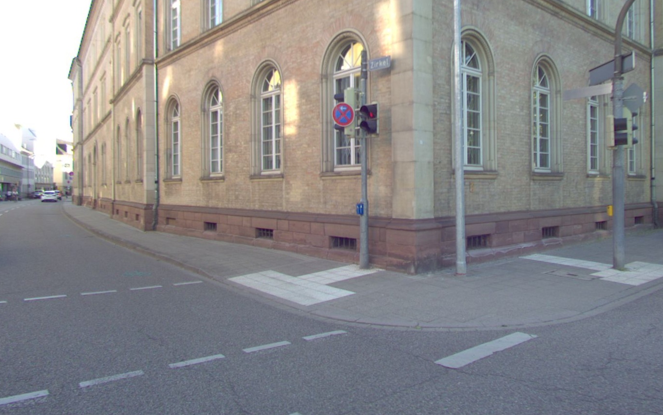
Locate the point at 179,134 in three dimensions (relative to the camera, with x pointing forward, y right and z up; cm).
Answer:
(1684, -519, 243)

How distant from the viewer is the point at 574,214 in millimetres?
12289

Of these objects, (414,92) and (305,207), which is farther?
(305,207)

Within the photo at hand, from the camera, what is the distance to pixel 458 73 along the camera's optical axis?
8019 millimetres

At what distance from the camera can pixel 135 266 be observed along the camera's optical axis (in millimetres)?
10973

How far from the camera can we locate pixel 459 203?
8.10 m

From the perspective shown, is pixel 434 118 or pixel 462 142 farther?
pixel 462 142

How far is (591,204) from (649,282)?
17.2 ft

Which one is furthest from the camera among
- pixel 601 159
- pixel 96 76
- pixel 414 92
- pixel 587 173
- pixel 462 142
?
pixel 96 76

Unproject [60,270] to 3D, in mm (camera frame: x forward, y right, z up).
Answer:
(10198, -5457, -1229)

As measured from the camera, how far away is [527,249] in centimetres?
1057

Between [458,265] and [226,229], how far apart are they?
23.1 feet

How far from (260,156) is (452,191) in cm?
559

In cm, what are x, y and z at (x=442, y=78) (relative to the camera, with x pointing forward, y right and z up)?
(882, 206, 232)

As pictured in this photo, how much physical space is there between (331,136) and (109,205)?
23540mm

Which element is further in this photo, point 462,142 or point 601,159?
point 601,159

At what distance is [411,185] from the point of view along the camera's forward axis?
27.4 feet

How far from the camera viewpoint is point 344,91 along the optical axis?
1057 centimetres

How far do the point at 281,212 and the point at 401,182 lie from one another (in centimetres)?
402

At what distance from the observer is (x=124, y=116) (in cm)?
2287

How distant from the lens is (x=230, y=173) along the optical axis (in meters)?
13.7

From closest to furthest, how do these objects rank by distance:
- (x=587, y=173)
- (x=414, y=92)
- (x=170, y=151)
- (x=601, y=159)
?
(x=414, y=92) < (x=587, y=173) < (x=601, y=159) < (x=170, y=151)

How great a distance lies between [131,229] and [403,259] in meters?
14.6
